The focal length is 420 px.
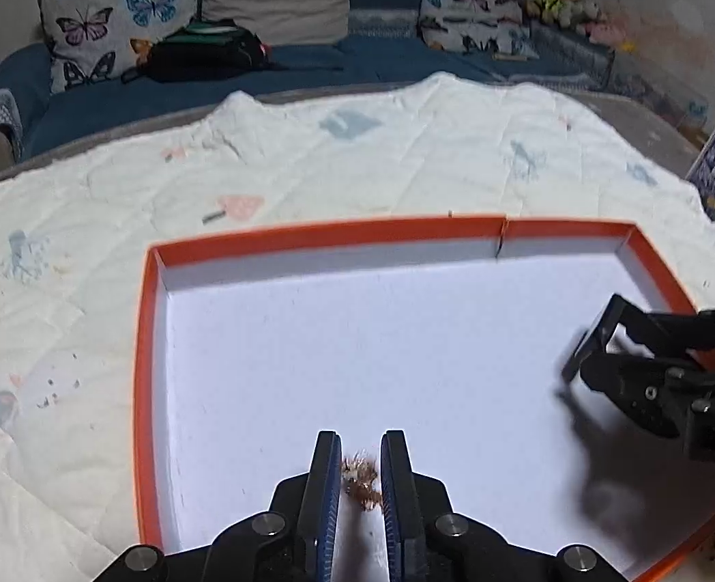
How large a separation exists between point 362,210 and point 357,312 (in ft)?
0.258

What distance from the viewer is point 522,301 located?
21.7 cm

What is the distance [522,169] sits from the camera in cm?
30.7

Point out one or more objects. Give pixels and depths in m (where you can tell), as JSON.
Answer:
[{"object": "rose-gold butterfly necklace", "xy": [361, 476]}, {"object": "orange-rimmed tray", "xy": [327, 233], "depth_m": 0.196}, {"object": "cream quilt", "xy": [20, 280], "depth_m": 0.190}]

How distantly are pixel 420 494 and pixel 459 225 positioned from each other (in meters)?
0.154

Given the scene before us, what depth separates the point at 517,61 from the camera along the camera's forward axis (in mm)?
1639

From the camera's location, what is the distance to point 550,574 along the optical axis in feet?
0.203

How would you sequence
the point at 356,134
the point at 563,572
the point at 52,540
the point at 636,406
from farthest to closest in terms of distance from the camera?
the point at 356,134
the point at 636,406
the point at 52,540
the point at 563,572

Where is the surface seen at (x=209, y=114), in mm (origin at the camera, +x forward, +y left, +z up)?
(334, 130, 159)

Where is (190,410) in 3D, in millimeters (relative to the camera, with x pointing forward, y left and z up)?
(156, 68, -48)

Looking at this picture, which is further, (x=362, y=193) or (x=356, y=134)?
(x=356, y=134)

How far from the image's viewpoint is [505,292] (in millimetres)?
219

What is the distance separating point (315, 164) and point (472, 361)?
0.169 metres

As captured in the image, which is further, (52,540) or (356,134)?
(356,134)

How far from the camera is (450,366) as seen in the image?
0.606 ft

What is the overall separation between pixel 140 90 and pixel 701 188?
1.404 metres

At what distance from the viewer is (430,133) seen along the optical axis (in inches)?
12.71

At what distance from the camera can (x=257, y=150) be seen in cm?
27.6
